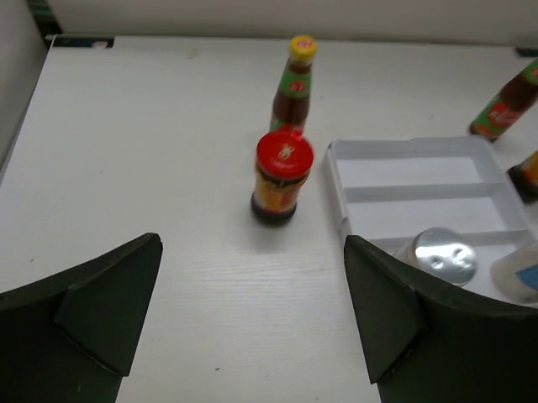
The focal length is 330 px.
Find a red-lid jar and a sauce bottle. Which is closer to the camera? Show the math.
Red-lid jar: at (284, 154), depth ~ 36.7 cm
Sauce bottle: at (518, 96), depth ~ 50.4 cm
Compare the depths: 36.7 < 50.4
Answer: red-lid jar
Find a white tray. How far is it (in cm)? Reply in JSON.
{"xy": [395, 189], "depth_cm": 48.8}
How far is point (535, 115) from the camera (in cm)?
63.2
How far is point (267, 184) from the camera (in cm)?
38.1
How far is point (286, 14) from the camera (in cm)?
64.6
